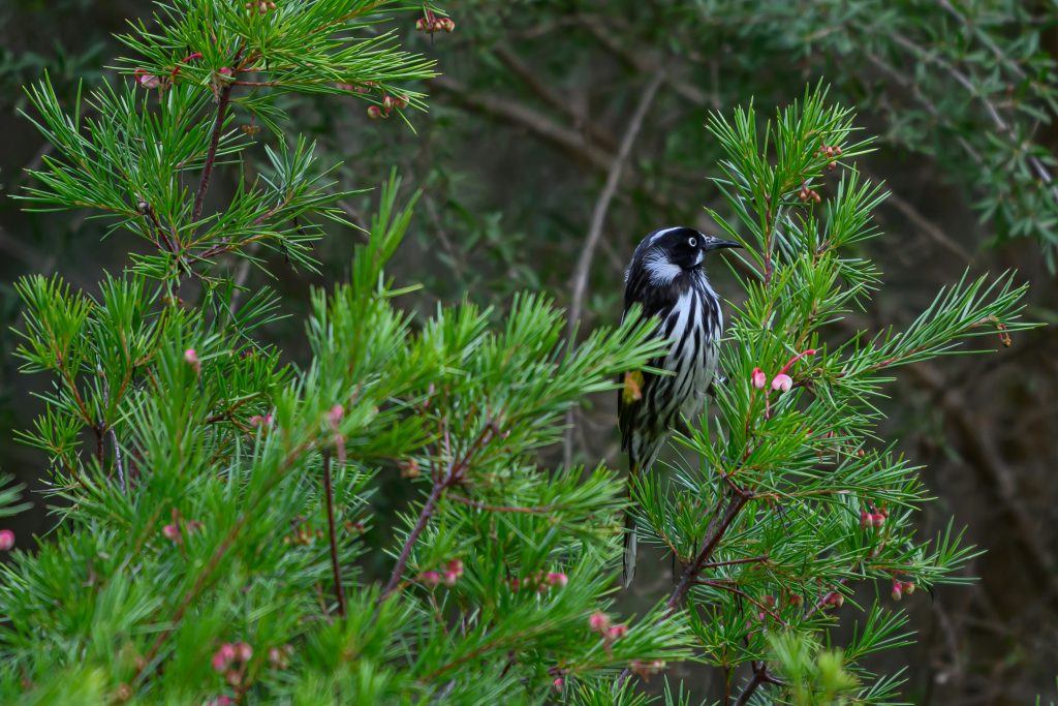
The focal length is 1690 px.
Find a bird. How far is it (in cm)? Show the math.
Location: (684, 357)
Endpoints: (626, 585), (687, 229)
Apparent span = √((687 − 626)² + (585 − 229)²) = 361 px
Actual span ≈ 19.3 cm
Depth = focal length × actual span / apparent span = 1690 × 19.3 / 361 = 90.4 cm
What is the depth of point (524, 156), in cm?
128.3
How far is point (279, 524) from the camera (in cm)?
50.8
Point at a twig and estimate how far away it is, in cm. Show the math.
Location: (598, 227)
Endpoints: (563, 459), (658, 69)
Apparent span = √((658 − 563)² + (459 − 69)²) = 401 px
Actual span ≈ 23.0 cm
Depth = focal length × actual span / apparent span = 1690 × 23.0 / 401 = 96.9 cm
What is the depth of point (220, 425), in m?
0.58
